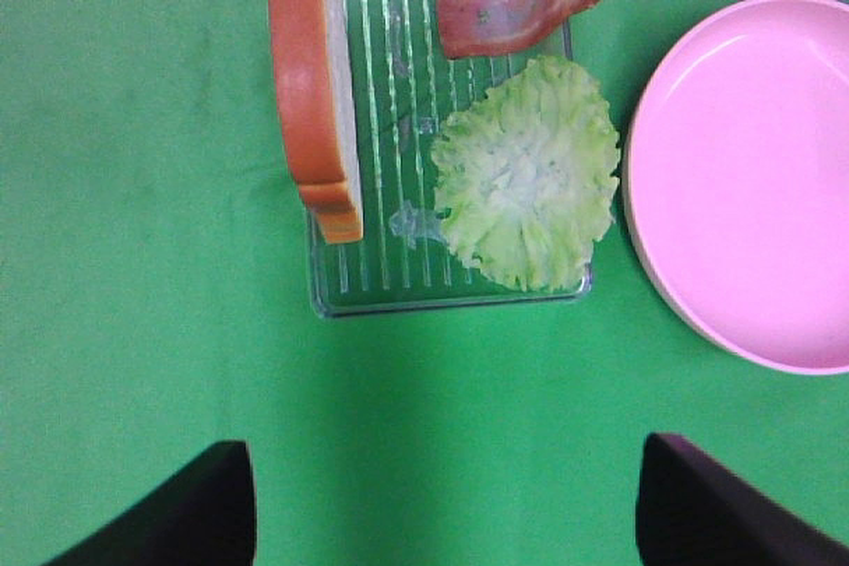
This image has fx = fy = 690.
where's the bacon strip from the tool tip, lateral vertical and depth
Answer:
Approximately 0.020 meters right, 0.080 meters up and 0.307 meters forward.
